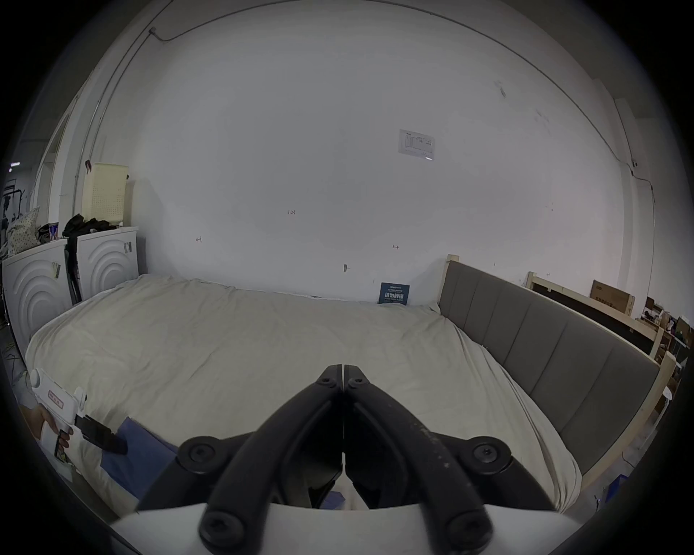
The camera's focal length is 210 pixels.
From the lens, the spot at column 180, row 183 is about 101.1 centimeters away.
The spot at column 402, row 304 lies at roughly 123.6 centimeters from the camera.
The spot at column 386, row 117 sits 96.1 centimeters from the camera.
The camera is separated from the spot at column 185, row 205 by 105.2 centimeters.
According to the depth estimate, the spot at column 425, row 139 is 99.6 centimeters from the camera.
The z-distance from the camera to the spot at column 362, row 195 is 108.2 centimeters.
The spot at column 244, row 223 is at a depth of 110.2 centimeters.
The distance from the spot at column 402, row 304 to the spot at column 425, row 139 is 103.3 centimeters.
